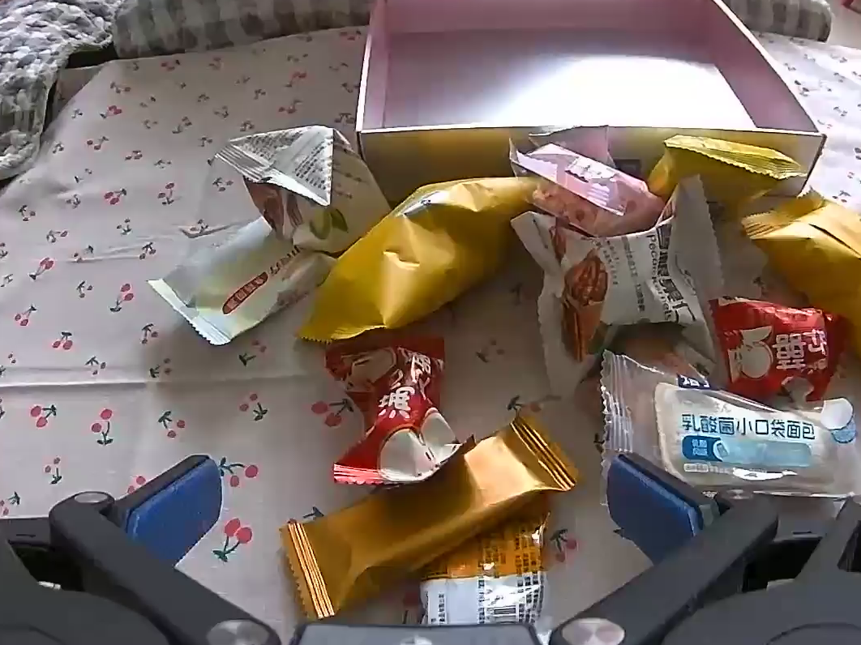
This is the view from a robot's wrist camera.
### An arrow in the image starts at the red snack packet at (388, 377) and ends at the pink packet at (596, 198). Ignoring vertical movement, which way does it point, left or right?
A: right
B: left
A

### Which way would you flick the red snack packet at (388, 377), right or left from the camera's view, to widen its gap to the pink packet at (596, 198)?
A: right
B: left
B

